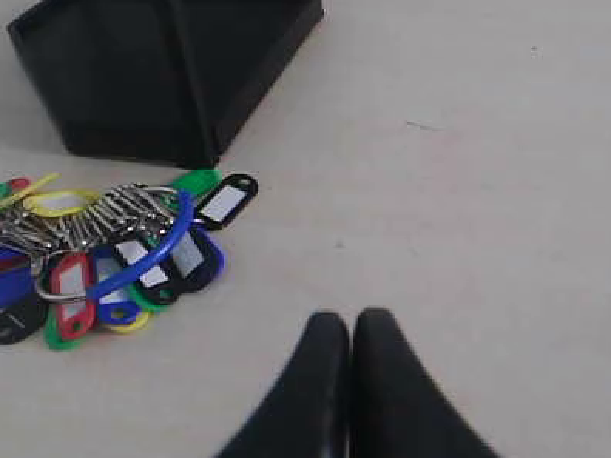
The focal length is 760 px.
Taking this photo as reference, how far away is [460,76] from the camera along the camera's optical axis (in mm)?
519

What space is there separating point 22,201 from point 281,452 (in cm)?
37.9

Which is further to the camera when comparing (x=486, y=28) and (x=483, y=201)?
(x=486, y=28)

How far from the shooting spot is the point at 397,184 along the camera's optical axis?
0.437m

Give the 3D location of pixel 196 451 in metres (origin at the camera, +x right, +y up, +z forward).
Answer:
(-0.043, -0.089, 0.323)

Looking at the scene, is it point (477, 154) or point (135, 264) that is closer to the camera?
point (135, 264)

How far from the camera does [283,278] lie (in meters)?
0.391

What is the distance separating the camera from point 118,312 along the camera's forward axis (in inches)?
14.93

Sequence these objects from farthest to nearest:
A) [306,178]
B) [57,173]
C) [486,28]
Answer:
1. [486,28]
2. [57,173]
3. [306,178]

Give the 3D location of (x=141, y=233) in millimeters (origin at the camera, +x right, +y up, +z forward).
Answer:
(-84, -2, 400)

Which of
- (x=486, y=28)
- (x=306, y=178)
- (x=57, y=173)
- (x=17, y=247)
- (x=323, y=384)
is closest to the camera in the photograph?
(x=323, y=384)

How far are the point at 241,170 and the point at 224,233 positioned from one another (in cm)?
5.9

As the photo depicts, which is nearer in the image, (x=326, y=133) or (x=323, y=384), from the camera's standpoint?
(x=323, y=384)

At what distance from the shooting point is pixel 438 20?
1.933 ft

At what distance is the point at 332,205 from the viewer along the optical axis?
0.430m

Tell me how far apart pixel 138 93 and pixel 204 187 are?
0.386 feet

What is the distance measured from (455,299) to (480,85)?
0.201m

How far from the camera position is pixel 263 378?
13.59 inches

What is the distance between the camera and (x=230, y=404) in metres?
0.337

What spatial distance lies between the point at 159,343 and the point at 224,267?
5.3 cm

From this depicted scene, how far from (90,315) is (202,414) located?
0.077m

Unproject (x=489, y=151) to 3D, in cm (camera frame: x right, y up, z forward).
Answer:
(11.1, 4.6, 44.8)

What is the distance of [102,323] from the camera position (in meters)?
0.377
